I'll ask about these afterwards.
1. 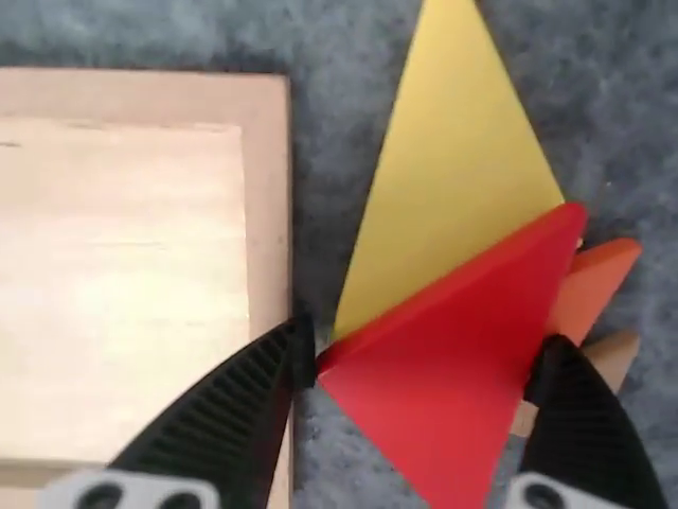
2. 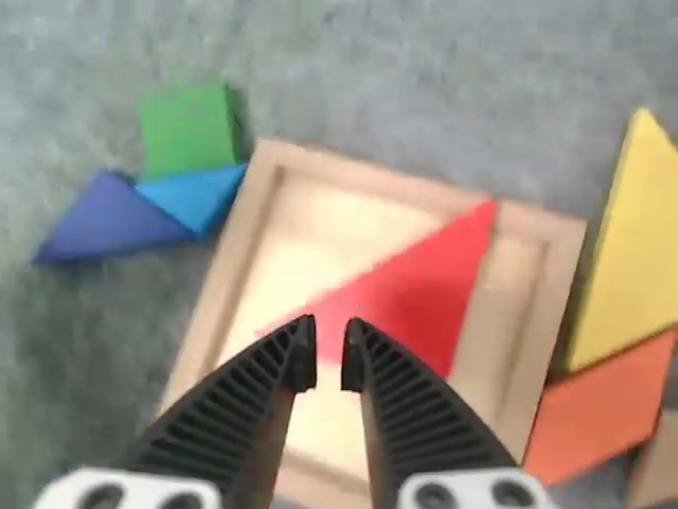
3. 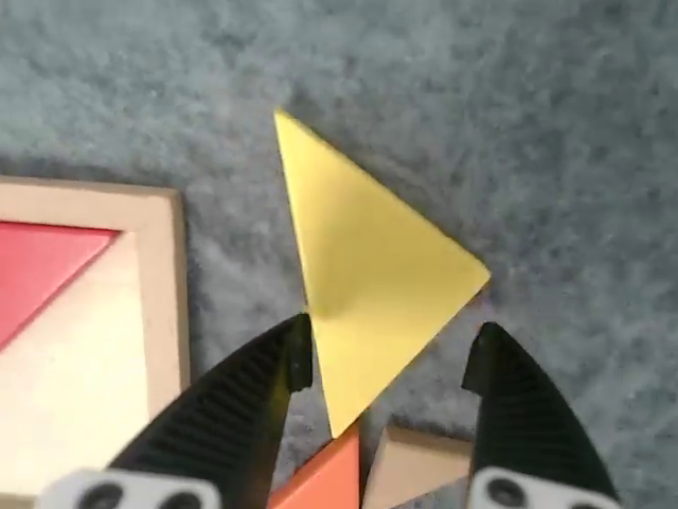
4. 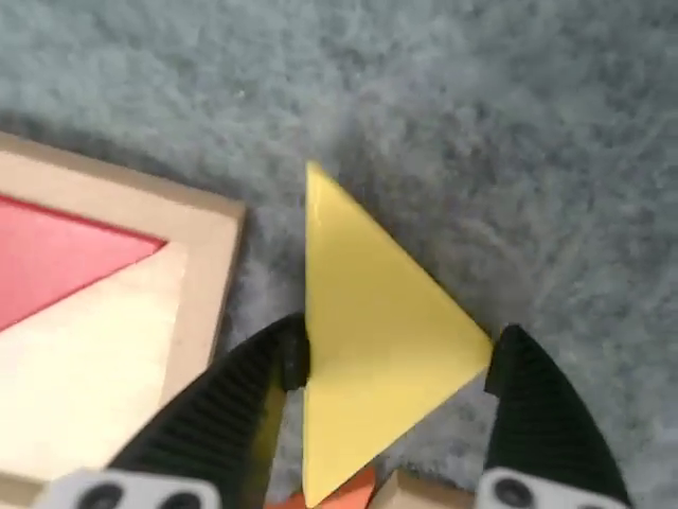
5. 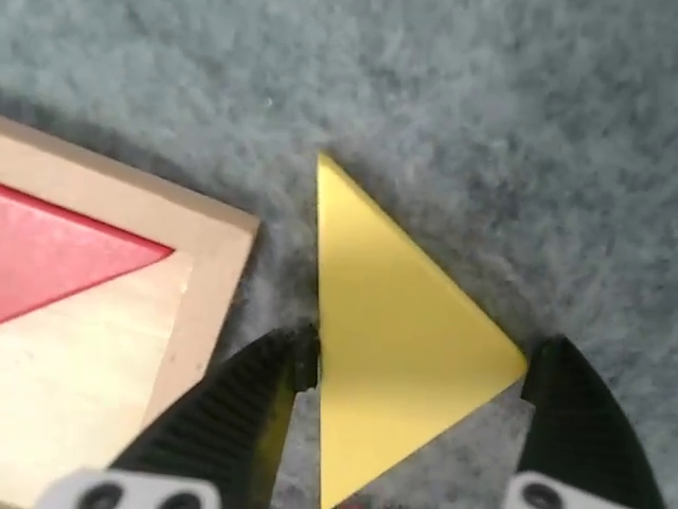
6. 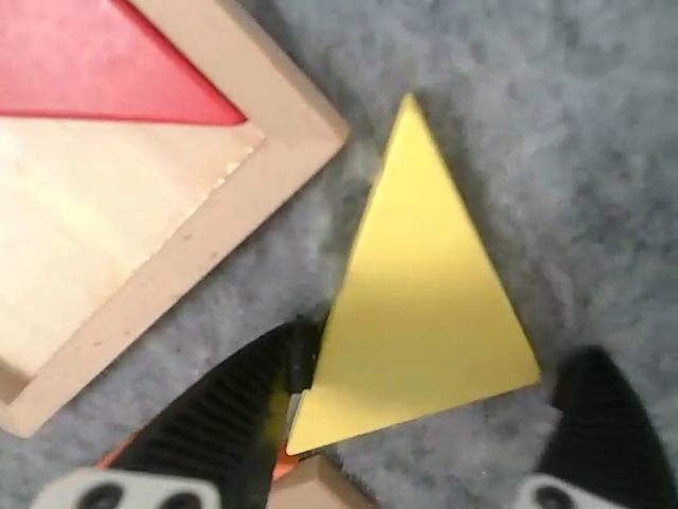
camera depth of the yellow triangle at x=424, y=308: 0.101 meters
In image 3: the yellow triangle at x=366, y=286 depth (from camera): 0.125 meters
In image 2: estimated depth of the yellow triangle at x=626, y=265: 0.156 meters
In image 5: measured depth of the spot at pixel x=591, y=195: 0.101 meters
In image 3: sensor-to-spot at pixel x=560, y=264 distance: 0.129 meters
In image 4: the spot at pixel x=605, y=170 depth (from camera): 0.103 meters
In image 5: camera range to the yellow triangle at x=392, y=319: 0.105 meters
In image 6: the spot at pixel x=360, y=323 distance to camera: 0.104 meters
